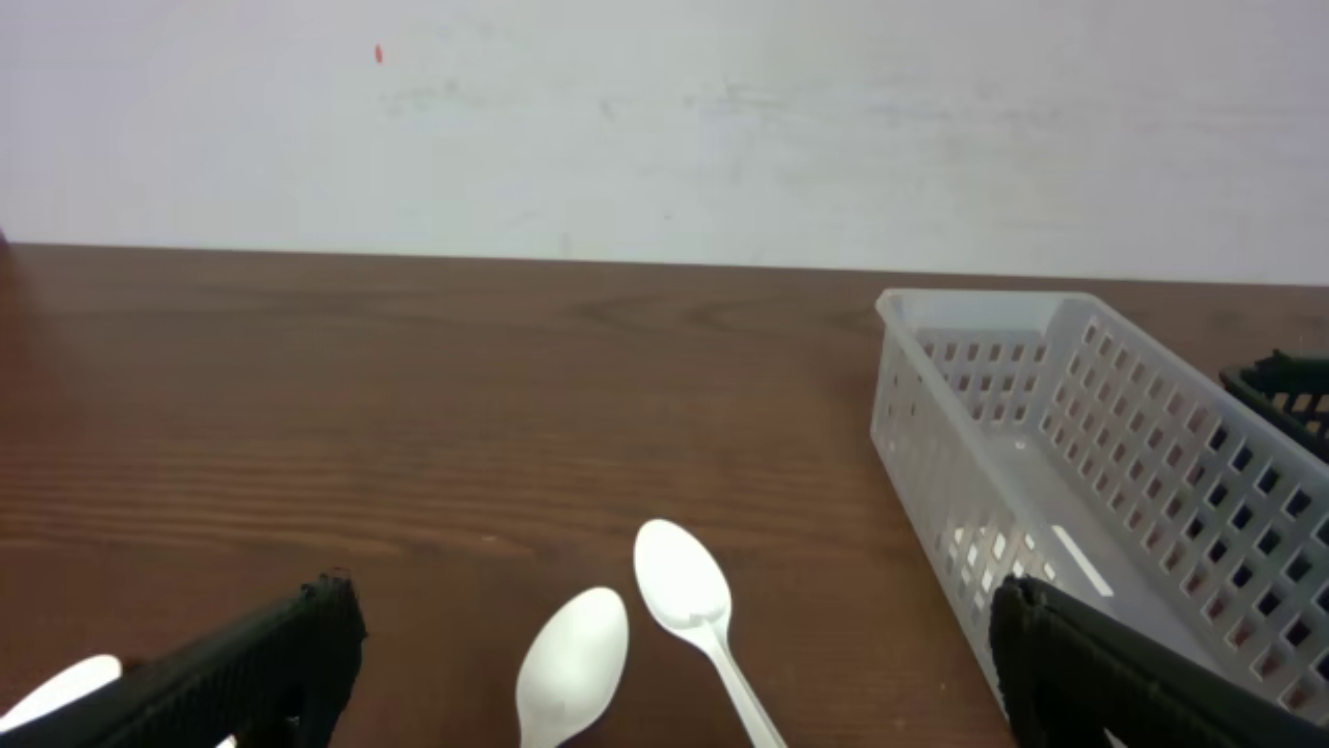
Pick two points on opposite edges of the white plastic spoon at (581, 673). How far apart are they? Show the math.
True size ~ 3.7 cm
Opposite edges: (527, 652), (616, 688)
Apparent size = sqrt((616 - 527)**2 + (688 - 652)**2) = 96 px
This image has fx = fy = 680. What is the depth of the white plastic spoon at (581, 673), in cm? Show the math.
Distance from the camera = focal length * true size / apparent size = 680 * 3.7 / 96 = 26.2 cm
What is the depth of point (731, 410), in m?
0.422
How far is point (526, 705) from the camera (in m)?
0.244
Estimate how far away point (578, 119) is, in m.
0.537
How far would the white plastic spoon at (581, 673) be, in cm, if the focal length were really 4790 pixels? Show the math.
Distance from the camera = focal length * true size / apparent size = 4790 * 3.7 / 96 = 184.6 cm
